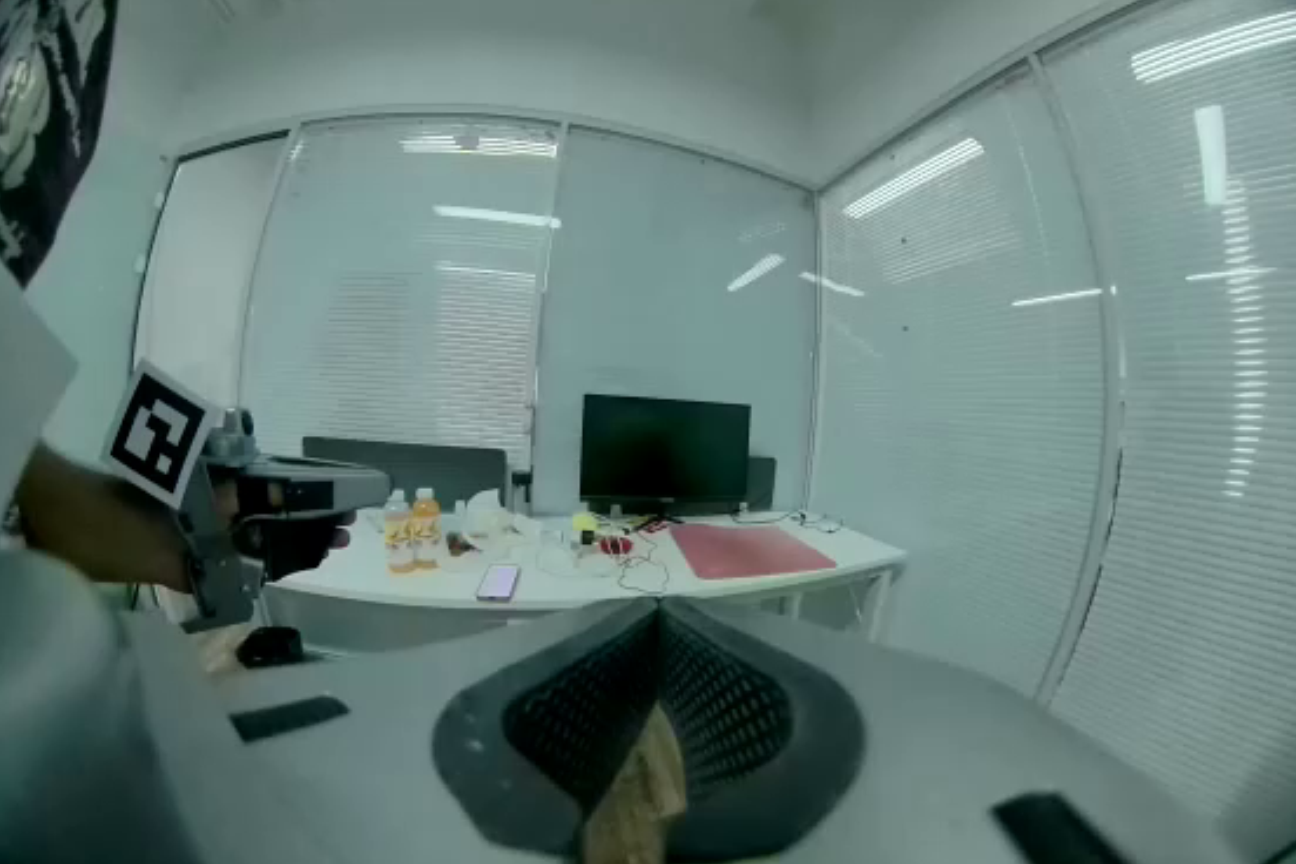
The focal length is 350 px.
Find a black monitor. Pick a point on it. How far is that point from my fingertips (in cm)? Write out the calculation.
Where the fingertips would meet: at (634, 596), depth ≈ 10.7 cm
Black monitor: at (667, 451), depth ≈ 124.1 cm
Ahead = object depth - fingertip depth = 124.1 - 10.7 = 113.4 cm
Right of the fingertips ≈ 4.8 cm
Down from the fingertips ≈ 2.6 cm
Distance = sqrt(ahead^2 + right^2 + down^2) = sqrt(113.4^2 + 4.8^2 + 2.6^2) = 113.5 cm
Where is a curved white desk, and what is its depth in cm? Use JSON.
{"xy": [606, 585], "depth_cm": 81.6}
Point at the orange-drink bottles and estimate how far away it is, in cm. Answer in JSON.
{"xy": [421, 534], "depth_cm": 75.5}
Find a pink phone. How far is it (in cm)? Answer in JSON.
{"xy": [501, 581], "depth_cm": 75.6}
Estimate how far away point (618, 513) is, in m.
1.34
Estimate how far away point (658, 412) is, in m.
1.23
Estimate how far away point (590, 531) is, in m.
0.98
